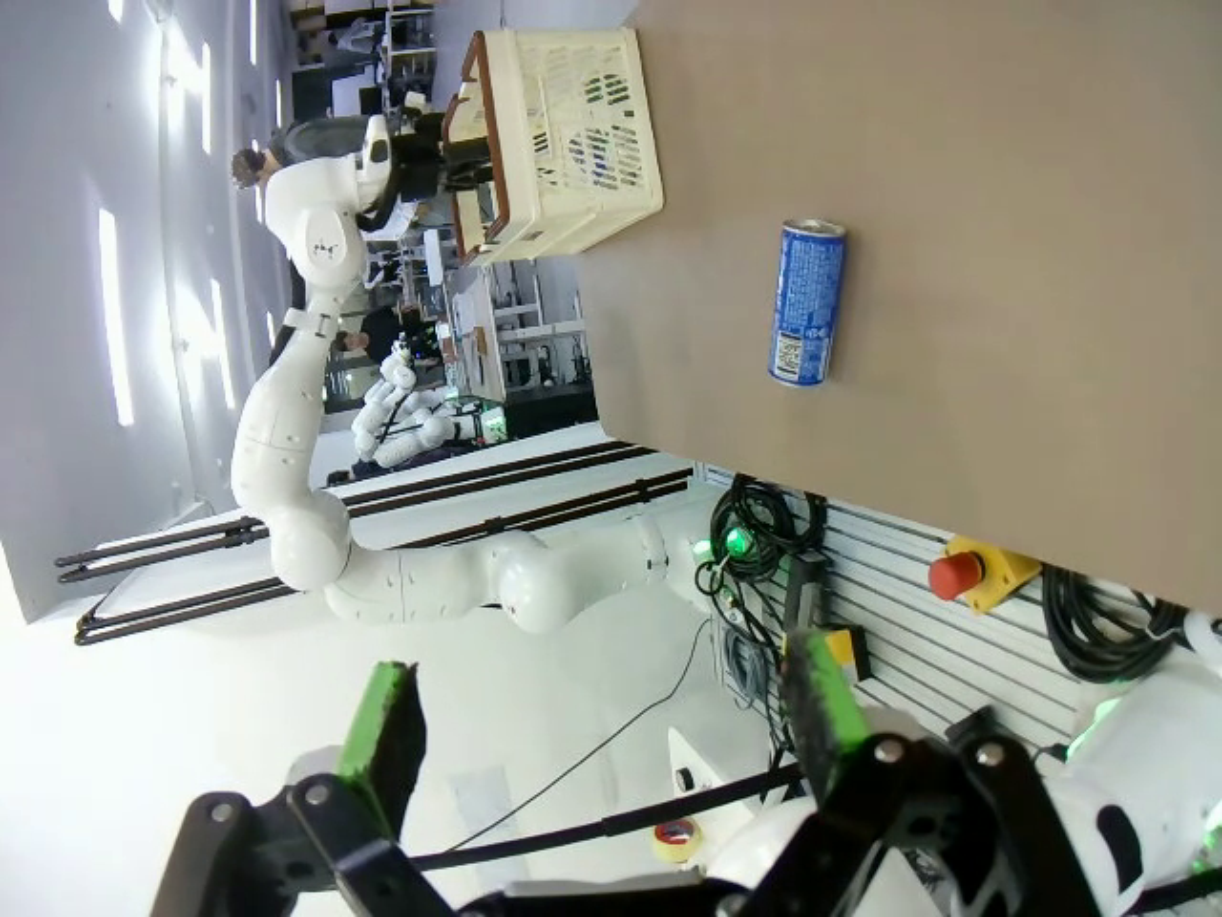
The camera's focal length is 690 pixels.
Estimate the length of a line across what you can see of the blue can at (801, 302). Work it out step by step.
Physical size ≈ 5.0 cm
Endpoints: (775, 300), (836, 306)
Size in the image = sqrt((836 - 775)^2 + (306 - 300)^2) = 61 px
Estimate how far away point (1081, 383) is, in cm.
34.1
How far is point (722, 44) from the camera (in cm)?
59.7
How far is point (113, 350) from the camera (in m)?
2.884
